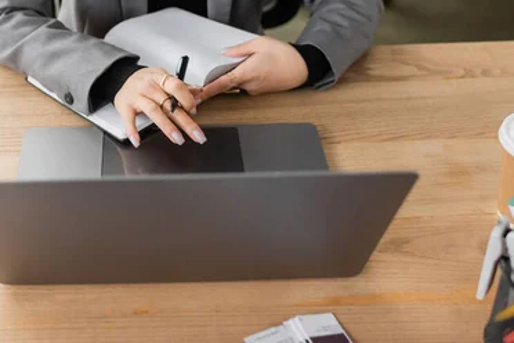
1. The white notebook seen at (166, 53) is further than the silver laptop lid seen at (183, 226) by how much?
About 279 millimetres
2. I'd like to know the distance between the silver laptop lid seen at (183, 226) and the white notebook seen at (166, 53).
About 307 millimetres
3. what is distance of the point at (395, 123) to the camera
About 1100 millimetres
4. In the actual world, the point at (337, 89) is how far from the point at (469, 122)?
About 127 millimetres
